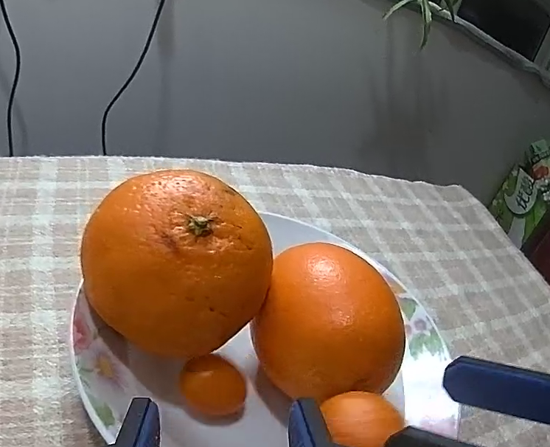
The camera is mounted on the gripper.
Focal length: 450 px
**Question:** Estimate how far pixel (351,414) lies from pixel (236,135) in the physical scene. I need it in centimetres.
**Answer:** I get 47.6 cm.

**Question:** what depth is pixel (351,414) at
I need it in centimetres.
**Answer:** 14.1 cm, roughly.

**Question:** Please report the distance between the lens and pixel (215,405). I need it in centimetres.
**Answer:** Around 16.3 cm.

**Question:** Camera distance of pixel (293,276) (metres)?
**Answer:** Approximately 0.181 m.

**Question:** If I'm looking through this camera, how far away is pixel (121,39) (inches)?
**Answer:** Somewhere near 17.4 in.

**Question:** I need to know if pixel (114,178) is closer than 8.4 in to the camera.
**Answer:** no

